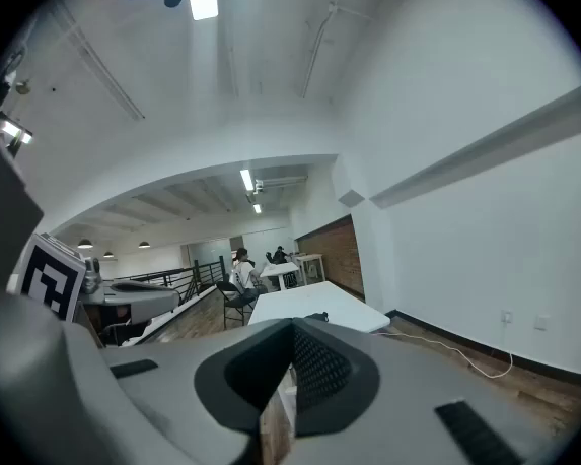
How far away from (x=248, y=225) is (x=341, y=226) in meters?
3.183

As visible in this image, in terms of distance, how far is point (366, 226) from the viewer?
1.583m

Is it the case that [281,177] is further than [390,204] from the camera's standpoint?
Yes

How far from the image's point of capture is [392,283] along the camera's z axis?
1.457 metres

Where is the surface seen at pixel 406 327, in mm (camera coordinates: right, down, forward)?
(1207, 987, 1189)

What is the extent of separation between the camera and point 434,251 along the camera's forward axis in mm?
963

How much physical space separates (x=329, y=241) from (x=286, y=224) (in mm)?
2203

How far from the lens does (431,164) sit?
786mm

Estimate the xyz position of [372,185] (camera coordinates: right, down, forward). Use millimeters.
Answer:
(829, -488, 1406)

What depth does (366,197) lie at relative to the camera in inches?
59.87

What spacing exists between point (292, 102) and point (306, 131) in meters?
0.478

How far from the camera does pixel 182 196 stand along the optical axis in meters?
3.036

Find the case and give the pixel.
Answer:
[318, 317]

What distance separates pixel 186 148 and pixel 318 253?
3222 millimetres

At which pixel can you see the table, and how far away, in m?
[302,297], 0.964 m

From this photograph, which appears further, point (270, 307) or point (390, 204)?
point (390, 204)

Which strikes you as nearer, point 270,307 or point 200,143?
point 270,307

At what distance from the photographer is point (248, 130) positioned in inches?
59.75

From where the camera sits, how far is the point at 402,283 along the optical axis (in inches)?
53.10
